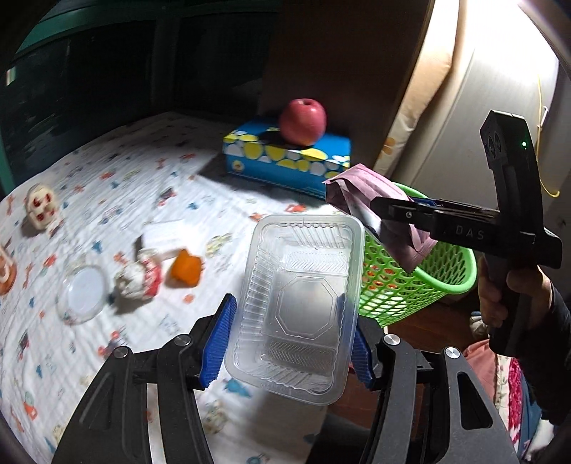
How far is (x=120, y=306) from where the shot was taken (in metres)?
0.207

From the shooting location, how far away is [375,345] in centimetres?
7.5

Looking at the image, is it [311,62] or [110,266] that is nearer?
[110,266]

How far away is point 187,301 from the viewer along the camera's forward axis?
9.30 inches

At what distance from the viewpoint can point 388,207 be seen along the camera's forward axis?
0.527 ft

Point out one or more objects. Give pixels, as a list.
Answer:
- clear tray [303,307]

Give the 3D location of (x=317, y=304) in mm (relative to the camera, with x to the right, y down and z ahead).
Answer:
(20, 37, 128)

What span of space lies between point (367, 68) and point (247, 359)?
1.657ft

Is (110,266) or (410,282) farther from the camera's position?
(410,282)

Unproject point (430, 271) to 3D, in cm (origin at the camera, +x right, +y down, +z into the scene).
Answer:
(34.2, 6.7, 43.3)

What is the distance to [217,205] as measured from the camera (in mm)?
352

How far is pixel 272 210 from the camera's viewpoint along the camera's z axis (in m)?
0.364

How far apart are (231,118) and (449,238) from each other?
2.315ft

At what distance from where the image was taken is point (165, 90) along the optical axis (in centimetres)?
57.4

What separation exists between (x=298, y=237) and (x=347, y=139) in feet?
1.227

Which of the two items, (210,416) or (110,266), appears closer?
(210,416)

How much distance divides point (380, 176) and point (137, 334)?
12.49 inches

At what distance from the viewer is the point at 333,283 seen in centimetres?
13.6
